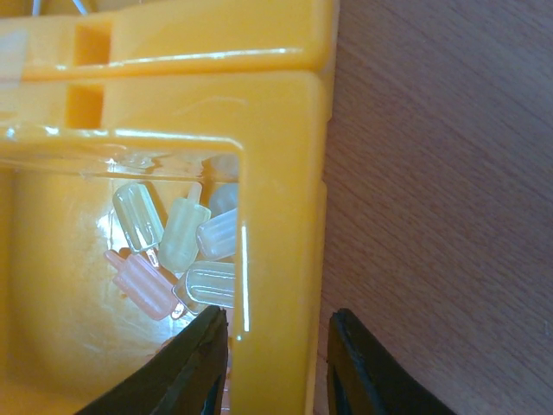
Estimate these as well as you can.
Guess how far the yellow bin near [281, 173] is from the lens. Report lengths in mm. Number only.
47
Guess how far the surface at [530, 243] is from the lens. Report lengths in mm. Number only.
100
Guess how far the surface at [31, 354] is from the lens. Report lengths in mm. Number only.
153
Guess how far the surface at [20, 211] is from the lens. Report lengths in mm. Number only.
154
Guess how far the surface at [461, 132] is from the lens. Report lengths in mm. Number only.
105
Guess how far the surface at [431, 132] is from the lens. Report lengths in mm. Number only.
108
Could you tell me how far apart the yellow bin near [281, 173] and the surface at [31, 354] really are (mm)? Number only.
171
